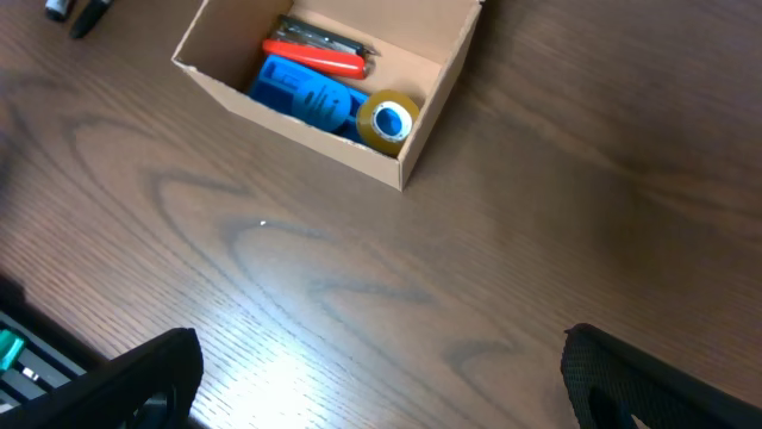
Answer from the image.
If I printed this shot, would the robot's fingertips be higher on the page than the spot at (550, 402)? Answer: Yes.
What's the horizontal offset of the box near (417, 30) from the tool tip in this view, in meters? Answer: From here, 0.033 m to the right.
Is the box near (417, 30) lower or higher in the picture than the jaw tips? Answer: In the picture, the box near (417, 30) appears higher than the jaw tips.
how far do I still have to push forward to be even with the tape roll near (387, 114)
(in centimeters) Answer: Estimated 27.1 cm.
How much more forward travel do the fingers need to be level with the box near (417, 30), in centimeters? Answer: 30.6 cm along the approach axis.
